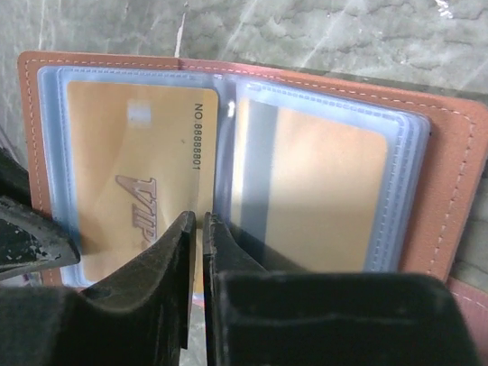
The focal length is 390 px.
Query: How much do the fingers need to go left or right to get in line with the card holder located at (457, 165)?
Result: right 2.3in
